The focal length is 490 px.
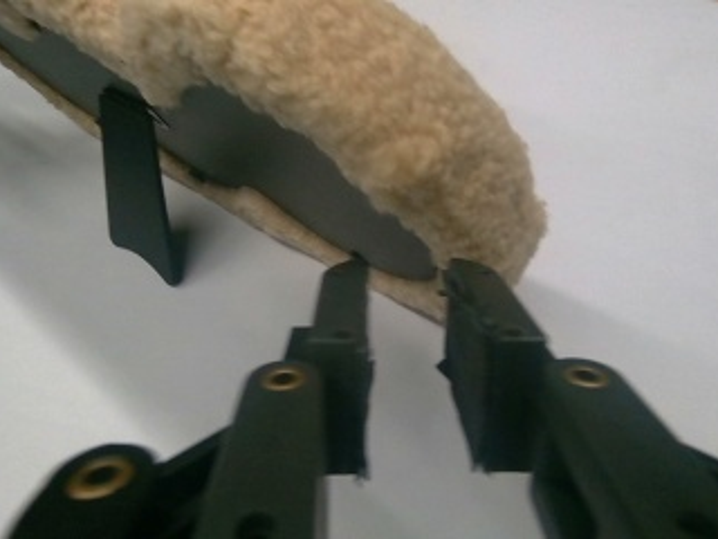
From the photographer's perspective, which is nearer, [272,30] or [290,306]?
[272,30]

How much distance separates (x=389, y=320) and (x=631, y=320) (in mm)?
89

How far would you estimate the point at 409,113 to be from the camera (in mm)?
76

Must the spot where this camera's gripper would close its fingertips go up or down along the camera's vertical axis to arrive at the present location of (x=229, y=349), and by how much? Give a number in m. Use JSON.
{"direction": "down", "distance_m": 0.024}

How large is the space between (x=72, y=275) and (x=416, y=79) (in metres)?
0.204

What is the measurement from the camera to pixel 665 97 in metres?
0.259

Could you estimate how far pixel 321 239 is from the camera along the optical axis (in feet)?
0.649

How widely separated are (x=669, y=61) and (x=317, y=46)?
11.48 inches

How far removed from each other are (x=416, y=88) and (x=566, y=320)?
0.133 metres

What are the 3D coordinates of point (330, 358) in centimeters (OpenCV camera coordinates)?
(-0.4, 1.3, 7.4)

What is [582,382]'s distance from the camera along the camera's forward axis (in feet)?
0.222

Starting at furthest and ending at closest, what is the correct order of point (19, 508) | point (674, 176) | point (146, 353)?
point (674, 176) → point (146, 353) → point (19, 508)

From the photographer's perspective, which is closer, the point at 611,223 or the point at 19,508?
the point at 19,508

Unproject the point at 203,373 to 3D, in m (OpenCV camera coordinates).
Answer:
(-0.058, 0.039, 0.182)

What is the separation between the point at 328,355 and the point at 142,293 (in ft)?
0.532

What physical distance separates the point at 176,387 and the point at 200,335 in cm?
2.2

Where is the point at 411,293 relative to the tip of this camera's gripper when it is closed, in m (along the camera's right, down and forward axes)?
(0.009, 0.002, 0.069)

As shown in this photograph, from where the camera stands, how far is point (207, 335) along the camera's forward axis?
19.2cm

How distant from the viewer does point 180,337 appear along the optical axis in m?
0.193

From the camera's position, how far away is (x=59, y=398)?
18.2 cm

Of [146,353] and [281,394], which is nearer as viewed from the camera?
[281,394]

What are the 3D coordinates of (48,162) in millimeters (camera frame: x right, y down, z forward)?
(-178, -61, 280)

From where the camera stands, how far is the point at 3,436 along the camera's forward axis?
0.175 m

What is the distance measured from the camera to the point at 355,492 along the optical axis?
15.0cm

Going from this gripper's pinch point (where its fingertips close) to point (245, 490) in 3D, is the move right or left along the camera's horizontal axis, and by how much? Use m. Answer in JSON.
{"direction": "left", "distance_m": 0.022}

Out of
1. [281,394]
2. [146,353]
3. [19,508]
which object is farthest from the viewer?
[146,353]

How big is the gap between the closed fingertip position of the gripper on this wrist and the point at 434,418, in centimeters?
6.8
